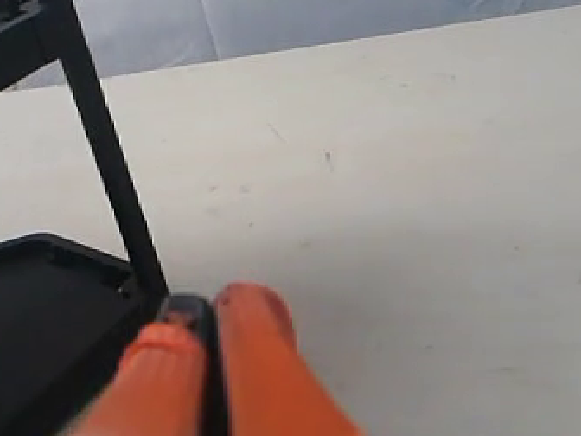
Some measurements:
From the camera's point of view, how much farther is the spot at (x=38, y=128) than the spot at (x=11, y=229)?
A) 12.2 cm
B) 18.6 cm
A
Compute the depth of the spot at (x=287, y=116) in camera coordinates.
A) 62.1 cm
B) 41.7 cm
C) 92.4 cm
A
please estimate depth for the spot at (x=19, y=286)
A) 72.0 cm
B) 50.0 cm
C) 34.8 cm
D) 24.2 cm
B
